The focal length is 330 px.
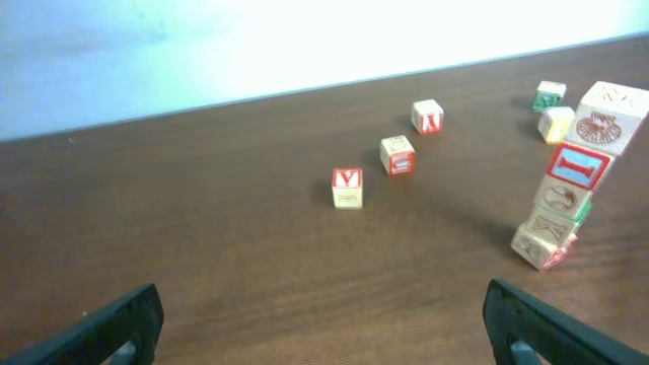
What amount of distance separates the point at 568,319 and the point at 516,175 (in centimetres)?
34.2

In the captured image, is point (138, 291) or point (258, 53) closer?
point (138, 291)

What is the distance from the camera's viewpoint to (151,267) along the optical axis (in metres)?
0.331

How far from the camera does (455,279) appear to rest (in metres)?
0.285

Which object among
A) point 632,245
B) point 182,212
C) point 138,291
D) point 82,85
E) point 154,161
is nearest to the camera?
point 138,291

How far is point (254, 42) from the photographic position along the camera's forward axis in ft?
1.727

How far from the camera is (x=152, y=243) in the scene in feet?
1.163

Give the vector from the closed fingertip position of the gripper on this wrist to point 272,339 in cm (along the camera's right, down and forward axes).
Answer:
(-4.1, 9.2, 16.9)

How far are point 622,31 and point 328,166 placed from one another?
2.073ft

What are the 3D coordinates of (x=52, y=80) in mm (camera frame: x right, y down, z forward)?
(-437, -165, 522)

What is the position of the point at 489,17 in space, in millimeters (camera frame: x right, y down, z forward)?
(279, -282, 553)

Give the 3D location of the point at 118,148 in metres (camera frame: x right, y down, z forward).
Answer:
(-0.322, -0.055, 0.509)

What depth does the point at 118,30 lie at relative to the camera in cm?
48.9

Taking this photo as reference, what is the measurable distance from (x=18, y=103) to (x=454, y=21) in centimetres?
73.8

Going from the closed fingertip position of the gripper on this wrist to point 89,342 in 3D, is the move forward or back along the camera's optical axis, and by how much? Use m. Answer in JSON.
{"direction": "back", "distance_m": 0.029}

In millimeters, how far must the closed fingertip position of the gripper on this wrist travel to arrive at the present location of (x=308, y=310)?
198

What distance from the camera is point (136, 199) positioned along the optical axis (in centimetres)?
41.3

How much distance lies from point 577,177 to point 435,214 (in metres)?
0.138

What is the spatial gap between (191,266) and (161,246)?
0.160 ft

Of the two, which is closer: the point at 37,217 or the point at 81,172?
the point at 37,217

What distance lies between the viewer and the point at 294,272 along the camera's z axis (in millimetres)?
308

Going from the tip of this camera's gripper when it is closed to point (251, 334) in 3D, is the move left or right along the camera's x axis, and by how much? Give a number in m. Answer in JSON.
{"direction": "left", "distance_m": 0.059}

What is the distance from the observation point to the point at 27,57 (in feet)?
1.627

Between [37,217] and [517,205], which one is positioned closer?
[517,205]

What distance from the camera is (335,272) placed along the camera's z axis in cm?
30.3

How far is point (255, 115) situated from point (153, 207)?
219 millimetres

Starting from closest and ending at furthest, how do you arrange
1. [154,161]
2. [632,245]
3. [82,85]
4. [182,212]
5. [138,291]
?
[138,291], [632,245], [182,212], [154,161], [82,85]
